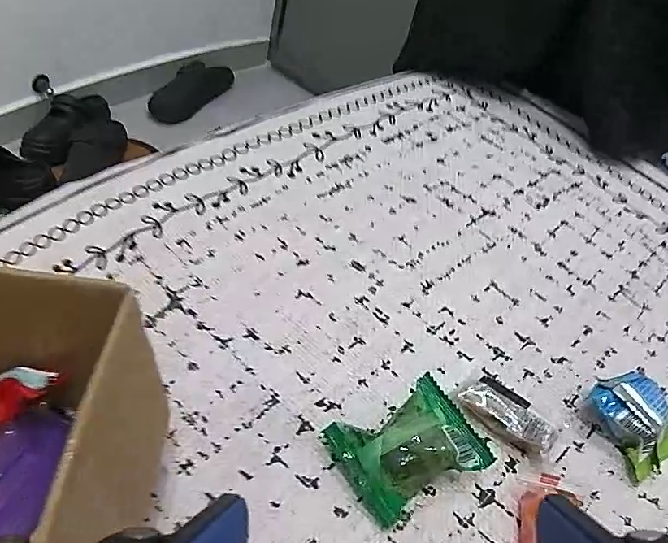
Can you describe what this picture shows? Several small wrapped packets lie on a white cloth or rug with a dark pattern, next to an open cardboard box, with black footwear on the floor behind.
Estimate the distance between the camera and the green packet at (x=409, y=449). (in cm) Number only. 25
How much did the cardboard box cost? I can't tell its price from the photo.
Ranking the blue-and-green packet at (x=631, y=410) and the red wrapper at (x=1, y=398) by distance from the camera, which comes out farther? blue-and-green packet
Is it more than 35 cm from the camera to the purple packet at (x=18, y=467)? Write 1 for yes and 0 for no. 0
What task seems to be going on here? Probably picking up packets and putting them in a box.
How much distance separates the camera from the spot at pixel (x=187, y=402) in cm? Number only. 29
